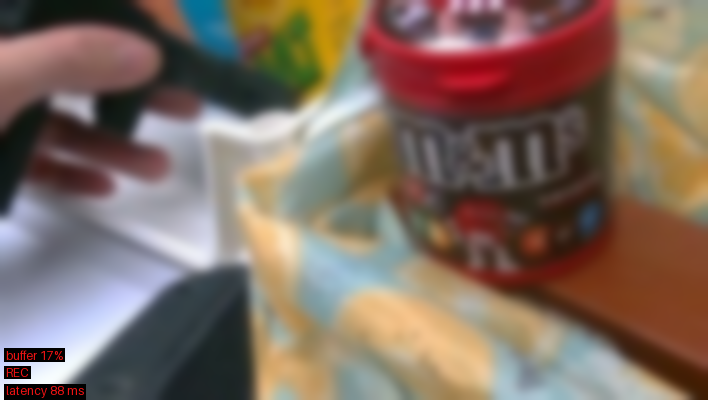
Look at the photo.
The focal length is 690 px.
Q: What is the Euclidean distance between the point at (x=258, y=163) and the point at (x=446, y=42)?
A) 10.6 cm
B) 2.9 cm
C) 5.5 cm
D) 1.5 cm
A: A
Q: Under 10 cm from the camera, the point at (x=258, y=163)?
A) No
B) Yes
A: A
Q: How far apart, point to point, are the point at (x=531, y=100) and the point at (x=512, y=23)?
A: 1.8 cm
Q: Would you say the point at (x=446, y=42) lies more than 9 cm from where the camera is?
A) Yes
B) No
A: A
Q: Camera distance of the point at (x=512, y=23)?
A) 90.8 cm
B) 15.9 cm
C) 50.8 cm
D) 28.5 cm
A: B
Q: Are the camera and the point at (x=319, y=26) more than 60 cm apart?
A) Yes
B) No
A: B
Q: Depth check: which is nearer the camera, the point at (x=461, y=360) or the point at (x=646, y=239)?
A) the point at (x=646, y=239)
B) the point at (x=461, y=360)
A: B
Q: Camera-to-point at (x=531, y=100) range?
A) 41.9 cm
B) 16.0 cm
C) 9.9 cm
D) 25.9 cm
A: B
